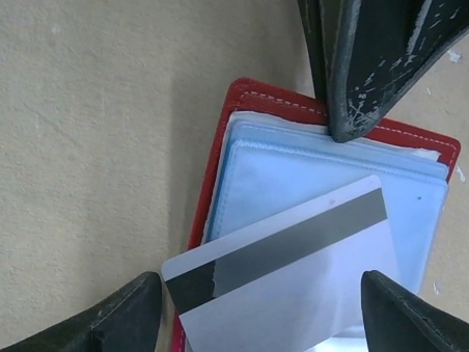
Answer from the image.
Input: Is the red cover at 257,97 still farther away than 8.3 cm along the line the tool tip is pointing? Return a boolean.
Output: false
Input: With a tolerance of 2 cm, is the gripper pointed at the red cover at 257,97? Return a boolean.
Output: false
